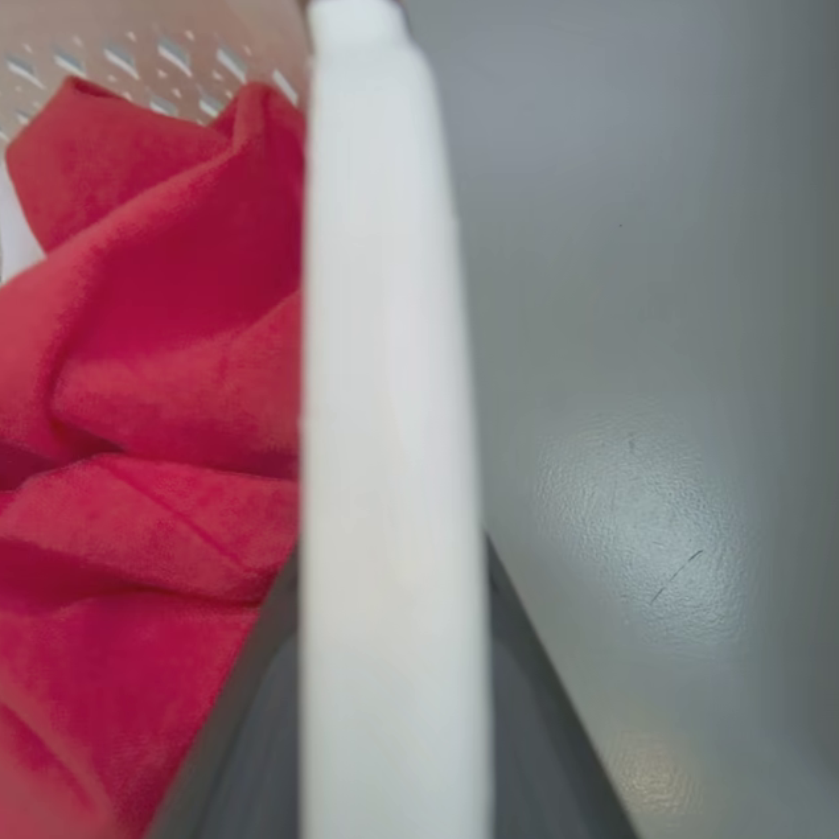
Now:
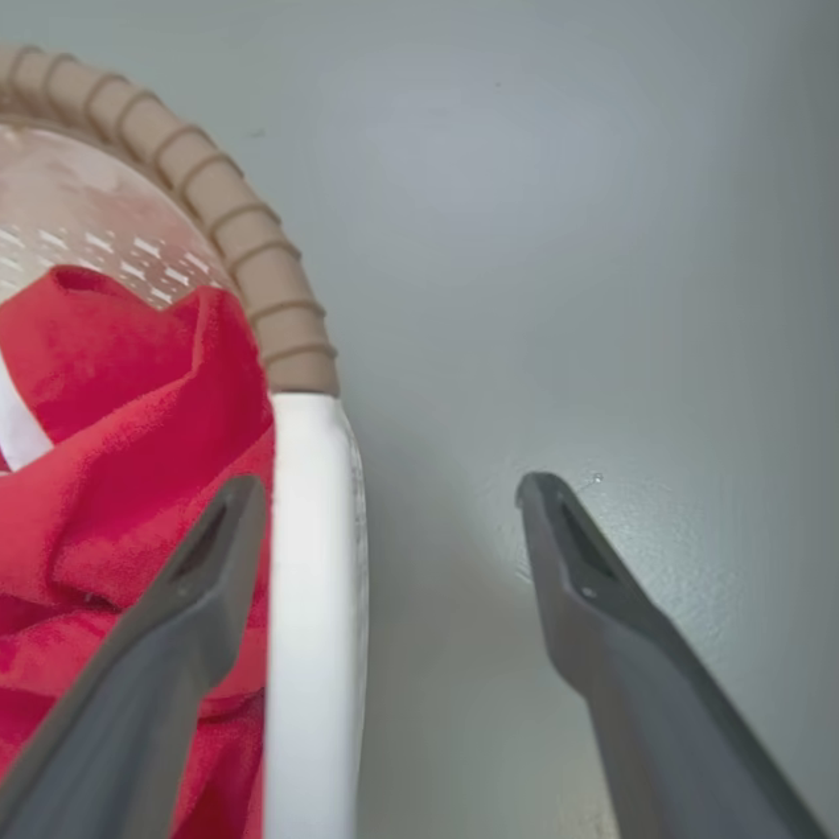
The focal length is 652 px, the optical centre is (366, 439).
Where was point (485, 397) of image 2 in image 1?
[630, 4]
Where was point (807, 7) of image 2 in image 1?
out of view
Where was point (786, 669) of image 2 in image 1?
out of view
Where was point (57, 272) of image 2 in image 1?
moved
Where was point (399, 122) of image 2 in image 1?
out of view
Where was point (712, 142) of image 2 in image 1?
out of view
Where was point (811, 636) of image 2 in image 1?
out of view
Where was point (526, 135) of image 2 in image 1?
out of view
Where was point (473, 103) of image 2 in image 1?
out of view
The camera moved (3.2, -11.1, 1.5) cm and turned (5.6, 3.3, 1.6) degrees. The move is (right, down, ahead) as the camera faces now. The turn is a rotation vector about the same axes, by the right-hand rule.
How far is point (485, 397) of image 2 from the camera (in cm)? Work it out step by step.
Same point in image 1: (630, 4)
Lens distortion: too large to triangulate
Depth ≈ 21.5 cm
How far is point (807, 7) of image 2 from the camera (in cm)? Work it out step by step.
Same point in image 1: out of view, so can't triangulate
Depth ≈ 21.4 cm
